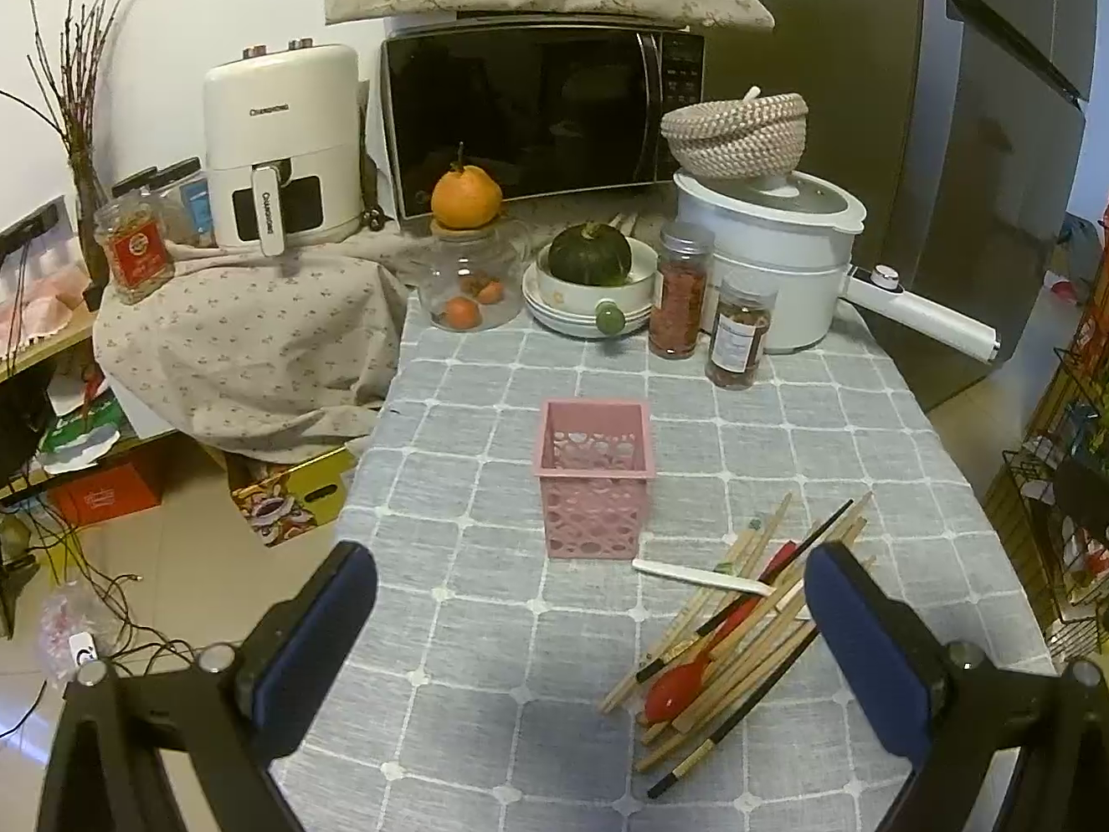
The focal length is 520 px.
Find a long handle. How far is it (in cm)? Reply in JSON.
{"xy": [878, 290], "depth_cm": 51.4}
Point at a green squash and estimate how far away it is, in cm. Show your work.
Pixel: (590, 255)
Opposite edges: (546, 254), (631, 254)
Apparent size = 631 - 546 = 85 px
Actual size ~ 10.0 cm
Depth = focal length * actual size / apparent size = 520 * 10.0 / 85 = 61.2 cm
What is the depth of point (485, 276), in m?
0.60
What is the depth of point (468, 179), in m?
0.52
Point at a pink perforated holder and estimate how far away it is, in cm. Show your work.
Pixel: (594, 448)
Opposite edges: (591, 557), (596, 399)
Apparent size = sqrt((596 - 591)**2 + (557 - 399)**2) = 158 px
Actual size ~ 11.8 cm
Depth = focal length * actual size / apparent size = 520 * 11.8 / 158 = 38.8 cm
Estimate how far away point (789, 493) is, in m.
0.43
